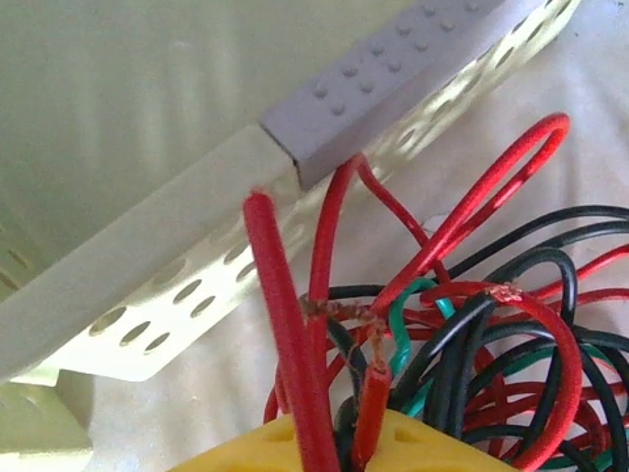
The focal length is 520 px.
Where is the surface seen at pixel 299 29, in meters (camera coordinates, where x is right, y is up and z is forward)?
(-0.005, 0.076, 0.193)

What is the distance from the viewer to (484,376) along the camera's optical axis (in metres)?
0.126

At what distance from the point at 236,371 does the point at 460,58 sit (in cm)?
10.3

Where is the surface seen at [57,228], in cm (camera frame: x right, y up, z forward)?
(-8.2, 0.2, 16.9)

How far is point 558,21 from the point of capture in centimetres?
17.4

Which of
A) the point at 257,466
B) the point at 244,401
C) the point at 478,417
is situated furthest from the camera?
the point at 244,401

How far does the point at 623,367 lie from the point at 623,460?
0.022 metres

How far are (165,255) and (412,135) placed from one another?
0.087m

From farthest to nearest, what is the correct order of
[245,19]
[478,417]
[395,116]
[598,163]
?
[245,19]
[598,163]
[478,417]
[395,116]

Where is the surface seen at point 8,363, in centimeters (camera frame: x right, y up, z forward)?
(-4.9, -2.0, 8.3)

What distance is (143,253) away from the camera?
0.088m

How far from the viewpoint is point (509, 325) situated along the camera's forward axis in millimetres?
119

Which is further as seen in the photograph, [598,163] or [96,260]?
[598,163]

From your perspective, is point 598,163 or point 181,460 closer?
point 181,460

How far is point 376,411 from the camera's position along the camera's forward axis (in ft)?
0.217

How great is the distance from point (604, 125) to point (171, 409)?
16.8cm

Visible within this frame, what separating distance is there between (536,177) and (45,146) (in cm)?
16.6

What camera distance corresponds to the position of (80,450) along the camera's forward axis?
0.137 metres

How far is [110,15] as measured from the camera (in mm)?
201

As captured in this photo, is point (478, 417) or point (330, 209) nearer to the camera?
point (330, 209)

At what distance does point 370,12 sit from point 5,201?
14.4 cm

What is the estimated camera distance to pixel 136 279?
87 mm

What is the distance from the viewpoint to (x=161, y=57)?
7.57 inches
